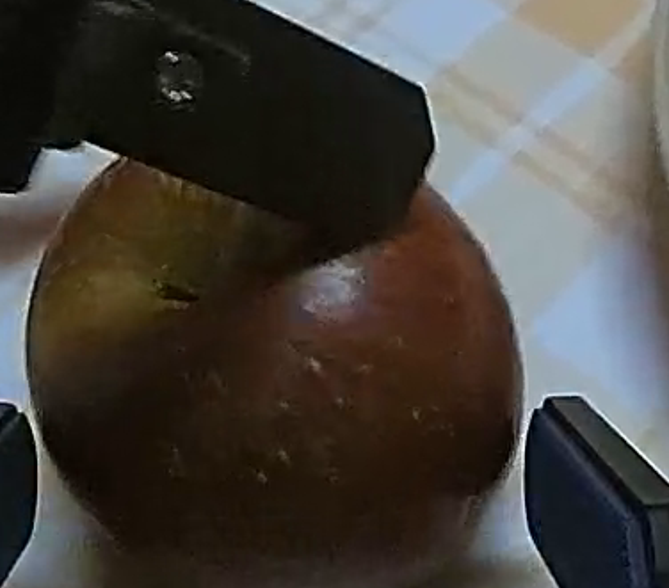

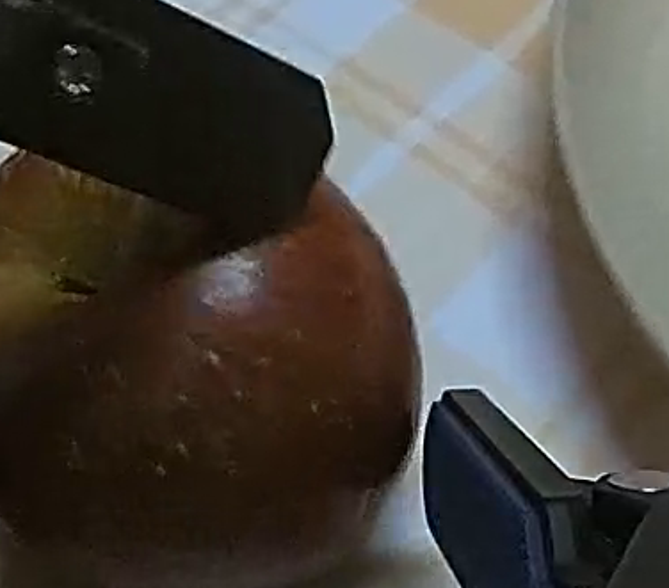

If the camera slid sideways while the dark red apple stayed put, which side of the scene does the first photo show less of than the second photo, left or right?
right
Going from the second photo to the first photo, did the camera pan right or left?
left
